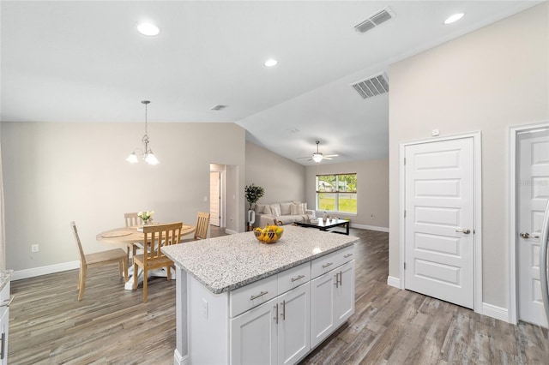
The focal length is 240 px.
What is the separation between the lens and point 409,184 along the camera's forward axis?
10.6 ft

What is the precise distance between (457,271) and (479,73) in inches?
90.2

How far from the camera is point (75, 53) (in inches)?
84.7

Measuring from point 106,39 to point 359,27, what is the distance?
2299 millimetres

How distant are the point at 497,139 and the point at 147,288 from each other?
4562 mm

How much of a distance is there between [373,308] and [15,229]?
5.29m

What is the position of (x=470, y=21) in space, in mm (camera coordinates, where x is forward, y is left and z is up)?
(2523, -2070, 1698)

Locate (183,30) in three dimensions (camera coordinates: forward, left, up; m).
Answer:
(2.05, 0.79, 1.31)

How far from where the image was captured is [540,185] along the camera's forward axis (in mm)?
2406

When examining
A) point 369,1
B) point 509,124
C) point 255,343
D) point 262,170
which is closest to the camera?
point 255,343

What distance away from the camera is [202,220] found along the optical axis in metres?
4.31

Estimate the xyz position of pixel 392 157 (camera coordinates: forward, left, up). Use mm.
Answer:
(3422, -1689, 362)

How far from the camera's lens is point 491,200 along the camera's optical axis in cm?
262

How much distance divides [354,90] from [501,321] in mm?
3660

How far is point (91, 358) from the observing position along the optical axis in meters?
2.00

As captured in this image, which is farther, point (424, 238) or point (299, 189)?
point (299, 189)

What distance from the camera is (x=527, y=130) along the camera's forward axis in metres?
2.42

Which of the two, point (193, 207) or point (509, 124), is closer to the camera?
point (509, 124)

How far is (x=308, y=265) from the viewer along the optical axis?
191cm

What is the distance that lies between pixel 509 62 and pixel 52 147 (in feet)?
20.8

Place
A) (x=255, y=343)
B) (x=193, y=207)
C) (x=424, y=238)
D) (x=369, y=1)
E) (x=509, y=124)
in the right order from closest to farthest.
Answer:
(x=255, y=343)
(x=369, y=1)
(x=509, y=124)
(x=424, y=238)
(x=193, y=207)

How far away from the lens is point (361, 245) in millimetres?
5781
